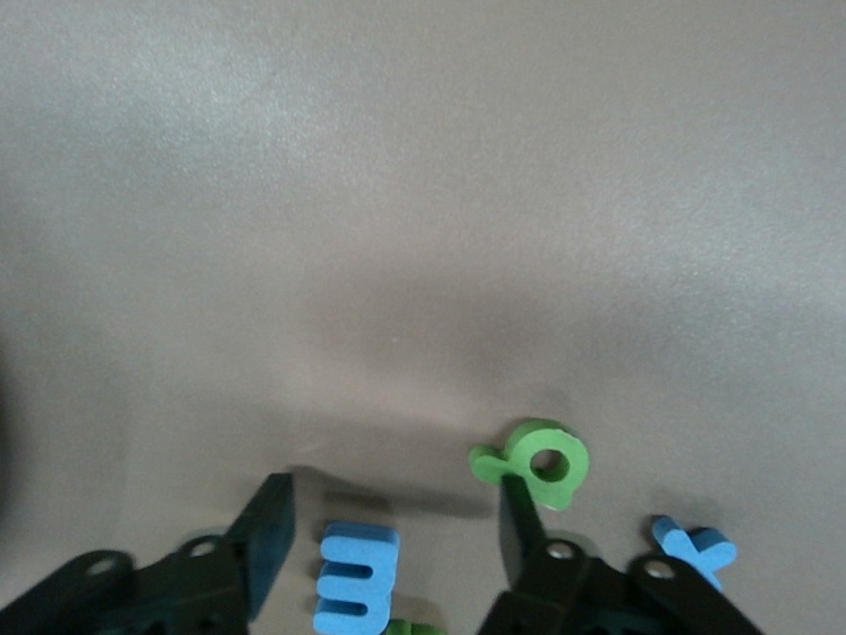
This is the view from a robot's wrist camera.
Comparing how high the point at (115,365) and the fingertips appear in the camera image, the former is higher.
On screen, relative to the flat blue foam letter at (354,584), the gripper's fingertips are higher.
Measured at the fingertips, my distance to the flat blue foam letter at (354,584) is 2.4 centimetres.
